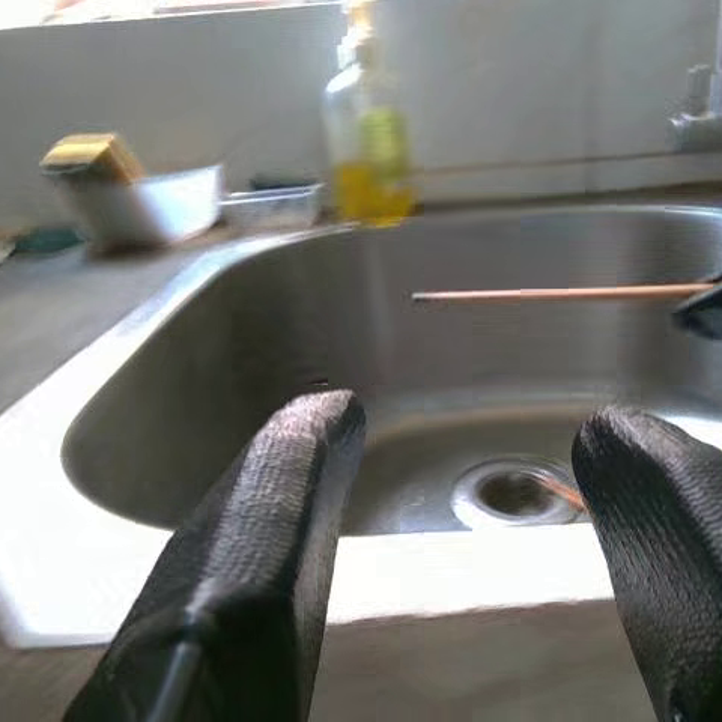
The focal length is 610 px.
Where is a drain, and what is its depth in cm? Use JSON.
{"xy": [500, 492], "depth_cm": 50.6}
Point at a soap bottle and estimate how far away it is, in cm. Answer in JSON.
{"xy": [366, 127], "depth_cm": 51.4}
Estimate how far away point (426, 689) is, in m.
0.113
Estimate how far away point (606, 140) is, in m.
0.581
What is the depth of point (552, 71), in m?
0.557
